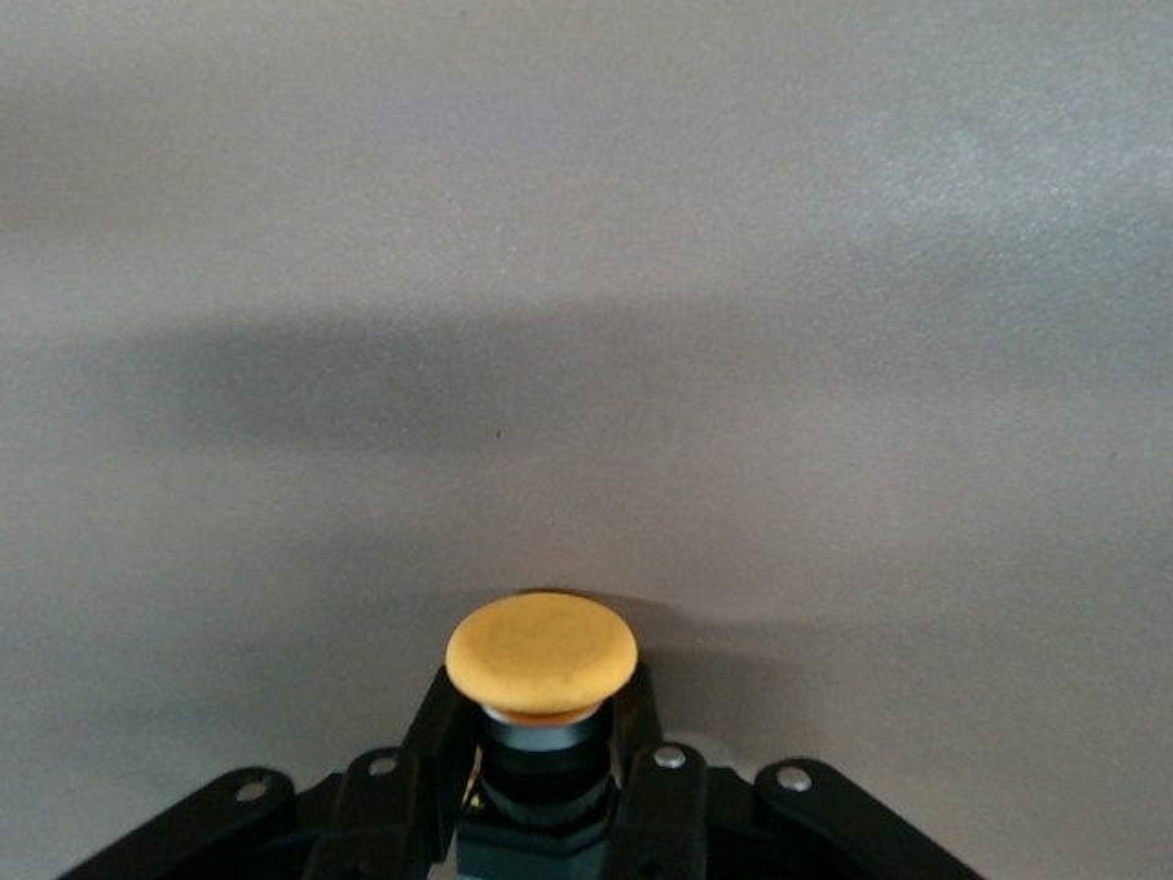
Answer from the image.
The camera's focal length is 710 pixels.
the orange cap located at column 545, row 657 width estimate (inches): 1.5
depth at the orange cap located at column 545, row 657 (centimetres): 13.5
